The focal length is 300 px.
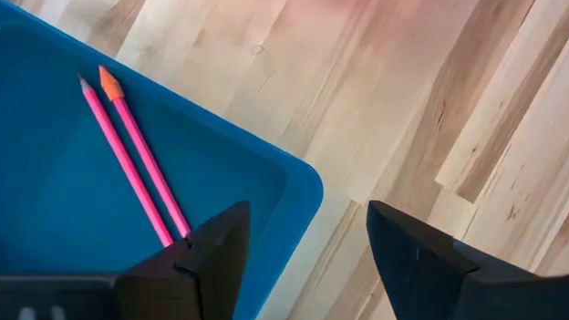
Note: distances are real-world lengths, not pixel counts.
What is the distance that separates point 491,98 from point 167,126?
0.879ft

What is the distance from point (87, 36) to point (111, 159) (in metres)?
0.091

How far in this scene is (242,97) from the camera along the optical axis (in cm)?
23.0

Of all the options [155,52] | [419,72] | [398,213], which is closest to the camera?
[398,213]

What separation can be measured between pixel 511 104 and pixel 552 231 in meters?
0.125

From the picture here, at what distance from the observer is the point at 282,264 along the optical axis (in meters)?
0.187

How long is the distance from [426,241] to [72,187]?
244mm

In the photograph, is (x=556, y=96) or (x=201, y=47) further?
(x=556, y=96)

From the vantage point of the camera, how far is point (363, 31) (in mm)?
235

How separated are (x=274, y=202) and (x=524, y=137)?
0.226 m

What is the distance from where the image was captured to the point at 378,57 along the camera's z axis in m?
0.237

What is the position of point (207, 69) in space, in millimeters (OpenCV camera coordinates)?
(-59, -69, 226)

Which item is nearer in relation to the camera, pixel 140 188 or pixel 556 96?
pixel 140 188

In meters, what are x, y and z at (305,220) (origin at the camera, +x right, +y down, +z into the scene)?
(0.013, 0.038, 0.187)

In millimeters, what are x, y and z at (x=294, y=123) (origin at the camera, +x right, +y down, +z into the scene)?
(8, -29, 235)

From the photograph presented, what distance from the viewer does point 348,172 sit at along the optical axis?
0.242 m

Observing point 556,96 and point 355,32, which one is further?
point 556,96

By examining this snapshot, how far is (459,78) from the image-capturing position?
0.245 meters

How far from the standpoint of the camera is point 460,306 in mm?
59

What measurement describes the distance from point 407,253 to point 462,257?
0.016m

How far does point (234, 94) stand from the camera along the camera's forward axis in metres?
0.229

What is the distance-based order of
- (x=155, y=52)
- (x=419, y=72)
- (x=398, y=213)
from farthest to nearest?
(x=419, y=72) → (x=155, y=52) → (x=398, y=213)

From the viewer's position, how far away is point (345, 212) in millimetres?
245
